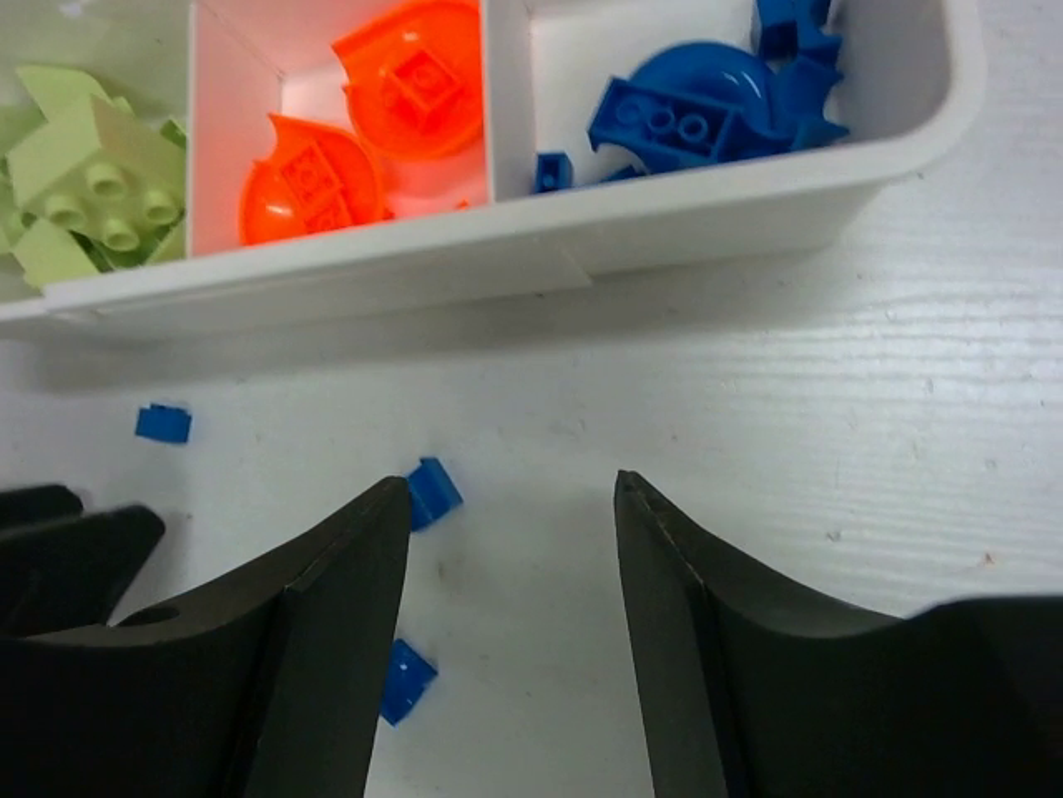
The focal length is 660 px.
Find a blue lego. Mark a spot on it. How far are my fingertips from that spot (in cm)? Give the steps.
Where the fingertips would meet: pixel (511, 489), depth ≈ 14.9 cm
Blue lego: pixel (434, 494), depth ≈ 18.4 cm
Ahead = object depth - fingertip depth = 18.4 - 14.9 = 3.5 cm
Right of the fingertips ≈ -2.3 cm
Down from the fingertips ≈ 0.6 cm
Distance = sqrt(ahead^2 + right^2 + down^2) = sqrt(3.5^2 + (-2.3)^2 + 0.6^2) = 4.2 cm
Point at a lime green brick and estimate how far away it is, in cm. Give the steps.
Pixel: (93, 173)
Edges: (66, 229), (136, 120)
Apparent span = sqrt((136 - 66)^2 + (229 - 120)^2) = 130 px
Physical span ≈ 3.6 cm
Distance = focal length * physical span / apparent span = 660 * 3.6 / 130 = 18.3 cm
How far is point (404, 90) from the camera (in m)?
0.18
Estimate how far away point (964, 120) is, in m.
0.10
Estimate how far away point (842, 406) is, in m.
0.16
